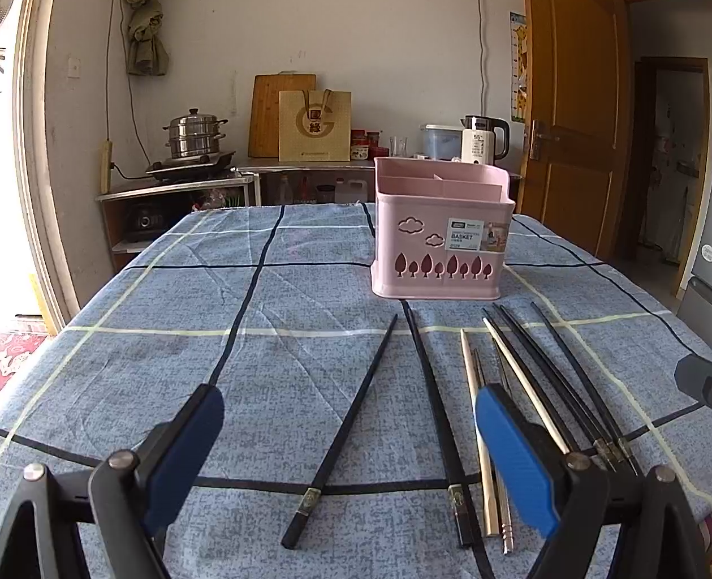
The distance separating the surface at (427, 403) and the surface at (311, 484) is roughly 0.10 m.
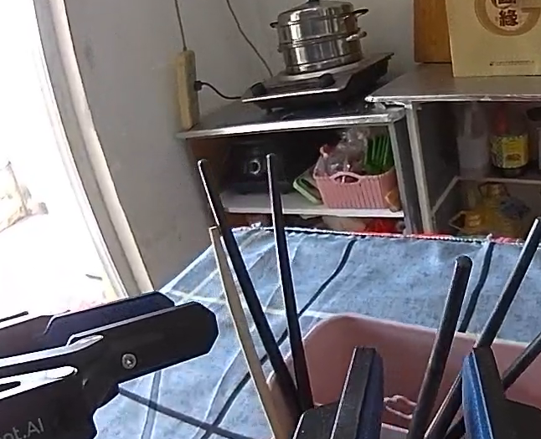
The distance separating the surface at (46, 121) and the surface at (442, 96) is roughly 1.10 m.
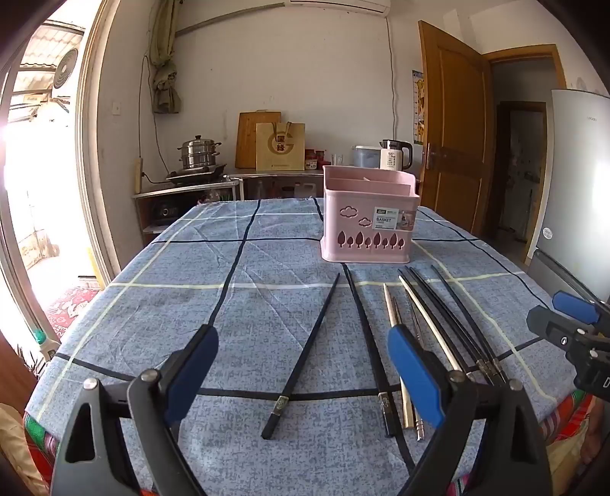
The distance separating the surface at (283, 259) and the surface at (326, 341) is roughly 0.17 m.
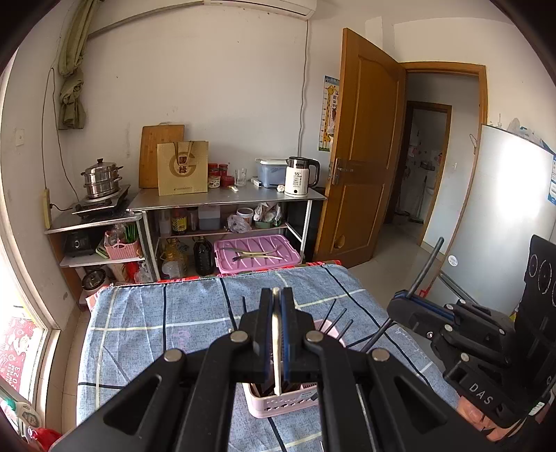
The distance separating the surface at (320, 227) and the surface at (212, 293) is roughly 1.11 m.
